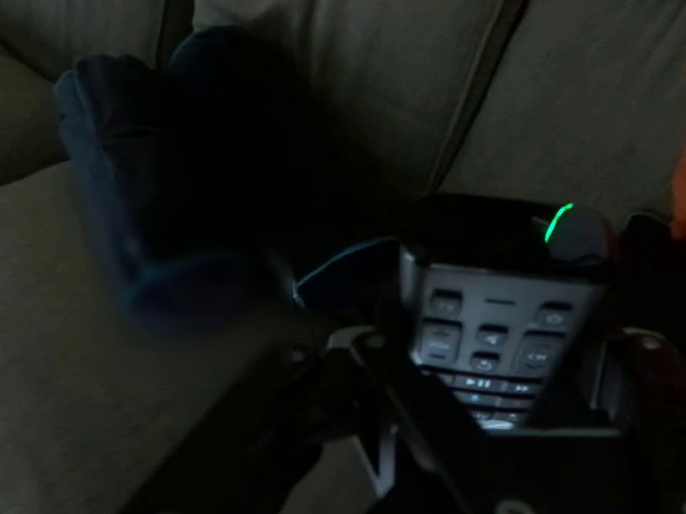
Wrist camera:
> What's the camera's distance to the remote control in centimetres?
I'd estimate 13.5 cm.
